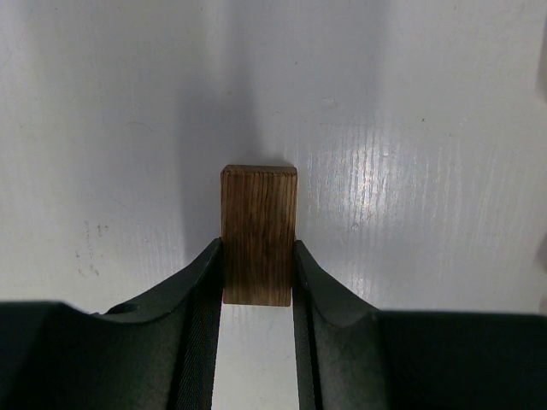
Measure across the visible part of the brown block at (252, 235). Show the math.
True span ≈ 2.9 cm
Edges: (222, 235), (294, 235)
Span in the image = 294 - 222 = 72 px
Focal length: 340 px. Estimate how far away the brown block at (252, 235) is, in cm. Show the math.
Distance = focal length · true span / span in the image = 340 · 2.9 / 72 = 13.7 cm
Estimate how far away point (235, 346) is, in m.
0.171
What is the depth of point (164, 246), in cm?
15.2
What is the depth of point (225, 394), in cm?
18.1
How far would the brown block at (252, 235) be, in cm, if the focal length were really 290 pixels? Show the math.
Distance = focal length · true span / span in the image = 290 · 2.9 / 72 = 11.7 cm
